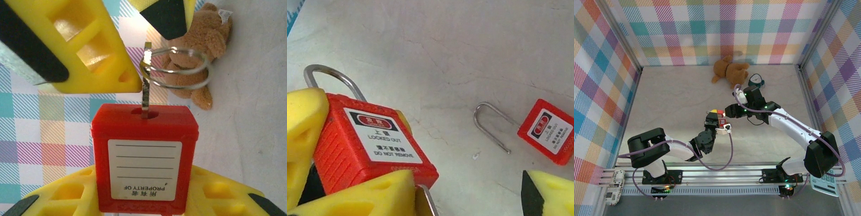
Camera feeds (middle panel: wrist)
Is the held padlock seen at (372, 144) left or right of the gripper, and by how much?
Left by 3.5cm
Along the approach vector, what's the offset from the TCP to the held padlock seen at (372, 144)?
1.2cm
